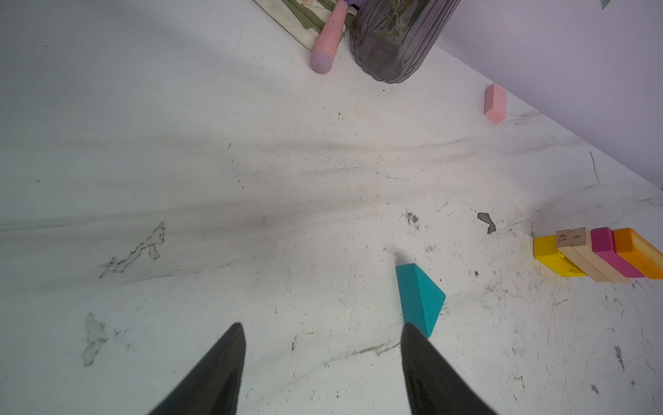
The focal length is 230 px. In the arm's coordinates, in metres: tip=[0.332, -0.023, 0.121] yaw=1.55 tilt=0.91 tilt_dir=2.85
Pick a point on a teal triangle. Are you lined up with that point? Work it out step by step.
Teal triangle: at (420, 296)
Where the gripper would land if it went straight down: (279, 325)
Offset right in the image ≈ 0.117 m
Offset up in the image ≈ 0.019 m
Image right, in the arm's axes = (cos(yaw), sin(yaw)) = (cos(1.55), sin(1.55)) = (0.021, 1.000)
Image up, in the arm's axes = (-sin(yaw), cos(yaw)) = (-1.000, 0.021)
Move = offset right × image right + offset up × image up = 0.117 × (0.021, 1.000) + 0.019 × (-1.000, 0.021) = (-0.017, 0.117) m
New position = tip + move = (0.332, -0.023) + (-0.017, 0.117) = (0.315, 0.094) m
Length of the move = √((-0.017)² + 0.117²) = 0.118 m
Lined up (within 0.02 m)? 0.118 ≥ 0.02, so no
